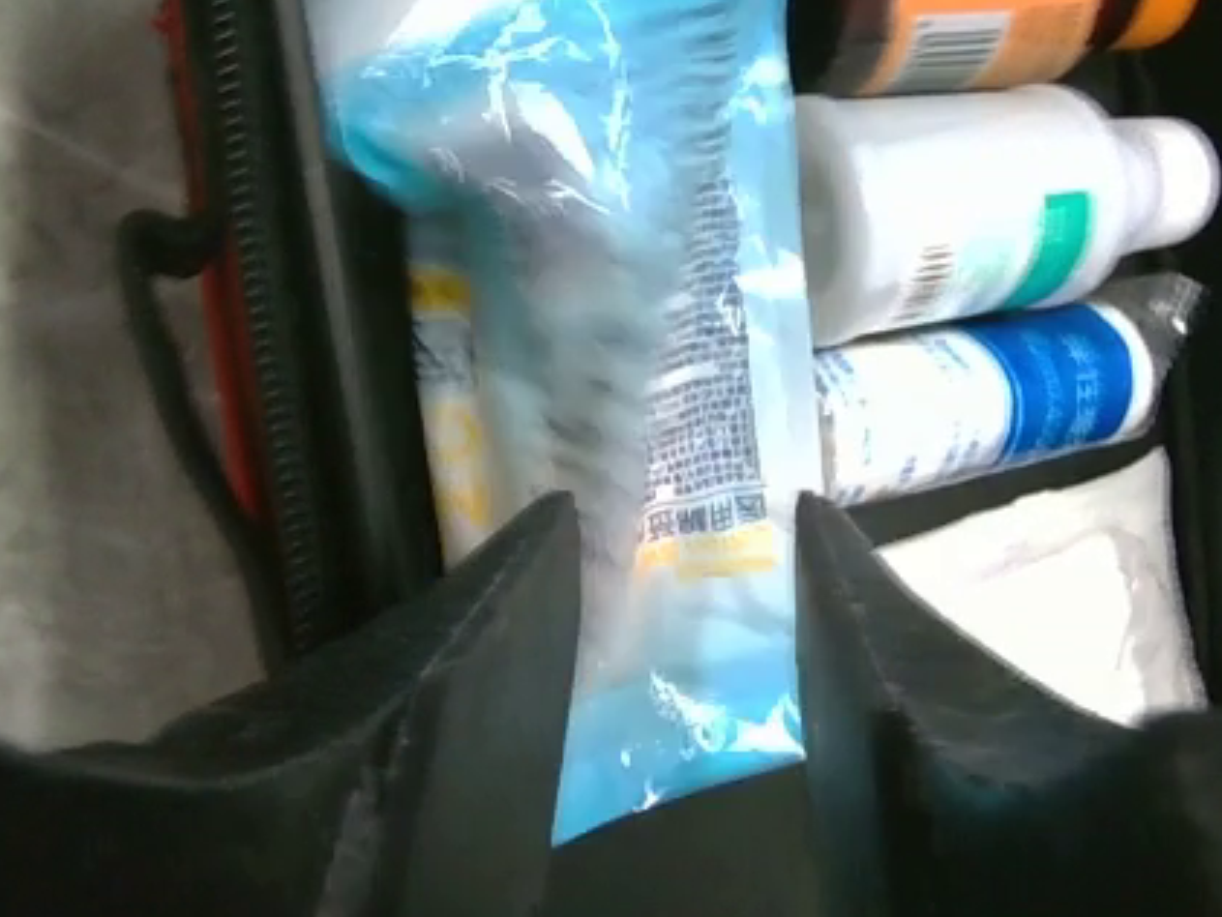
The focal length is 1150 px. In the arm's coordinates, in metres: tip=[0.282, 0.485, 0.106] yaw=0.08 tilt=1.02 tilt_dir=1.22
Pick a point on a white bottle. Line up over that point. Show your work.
White bottle: pixel (982, 201)
Where the gripper would land: (462, 486)
Offset right in the image: about 0.073 m
Offset up in the image: about 0.052 m
Image right, in the arm's axes = (cos(yaw), sin(yaw)) = (cos(0.08), sin(0.08)) = (0.997, 0.080)
Image up, in the arm's axes = (-sin(yaw), cos(yaw)) = (-0.080, 0.997)
Move = offset right * image right + offset up * image up = 0.073 * (0.997, 0.080) + 0.052 * (-0.080, 0.997) = (0.069, 0.058) m
Goal = tip + move = (0.282, 0.485) + (0.069, 0.058) = (0.351, 0.543) m
Distance to move = sqrt(0.069^2 + 0.058^2) = 0.090 m
Already lined up (within 0.02 m)? 0.090 >= 0.02, so no
